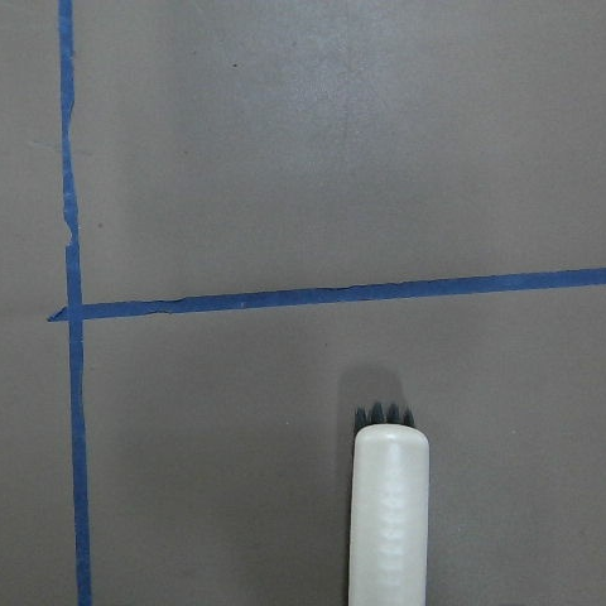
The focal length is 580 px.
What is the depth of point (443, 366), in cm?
36.1
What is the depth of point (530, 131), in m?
0.361
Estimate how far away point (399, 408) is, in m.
0.363
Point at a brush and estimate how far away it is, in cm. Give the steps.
Location: (392, 451)
Edge pixels: (351, 504), (426, 506)
Size in the image = sqrt((426 - 351)**2 + (506 - 504)**2) = 75 px
True size ~ 4.0 cm
Distance from the camera = focal length * true size / size in the image = 580 * 4.0 / 75 = 30.9 cm
